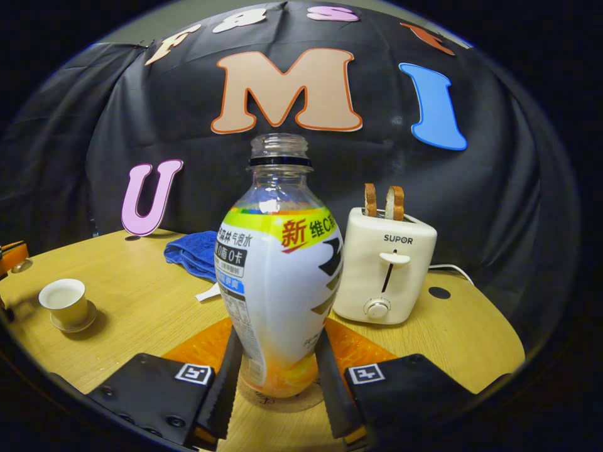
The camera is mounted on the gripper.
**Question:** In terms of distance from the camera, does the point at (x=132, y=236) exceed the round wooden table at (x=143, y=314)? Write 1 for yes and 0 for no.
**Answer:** 1

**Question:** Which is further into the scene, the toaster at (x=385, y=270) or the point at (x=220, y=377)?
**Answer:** toaster at (x=385, y=270)

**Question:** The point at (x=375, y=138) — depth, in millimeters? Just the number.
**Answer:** 349

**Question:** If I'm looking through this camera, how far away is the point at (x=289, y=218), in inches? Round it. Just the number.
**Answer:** 3

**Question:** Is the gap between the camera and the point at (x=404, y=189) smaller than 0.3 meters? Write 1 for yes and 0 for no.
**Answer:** 0

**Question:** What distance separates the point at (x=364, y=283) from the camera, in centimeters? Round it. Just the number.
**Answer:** 21

